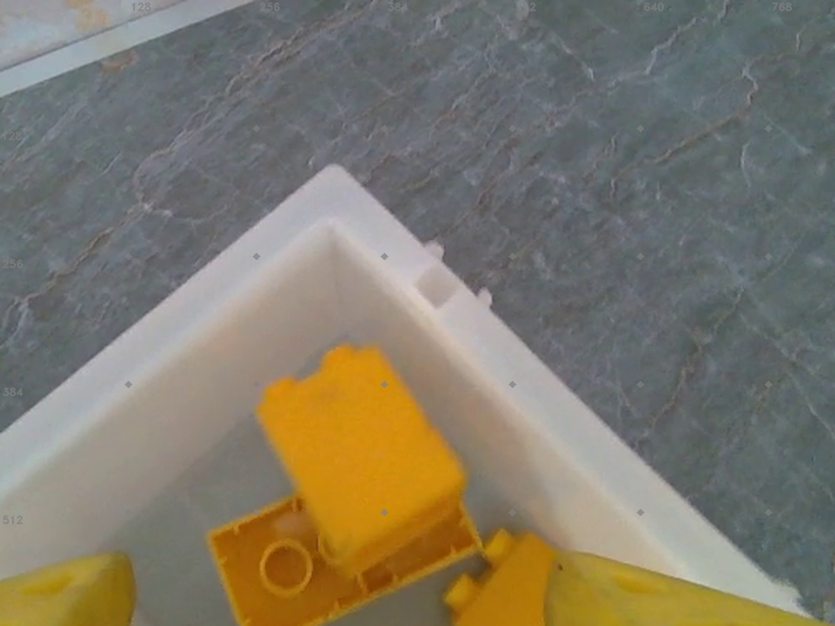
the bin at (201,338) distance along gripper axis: 0.048 meters
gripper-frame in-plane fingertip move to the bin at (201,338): 0.028 meters left; 0.016 meters up
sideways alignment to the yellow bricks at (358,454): 0.004 meters right
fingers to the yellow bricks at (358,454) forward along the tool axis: 0.044 meters
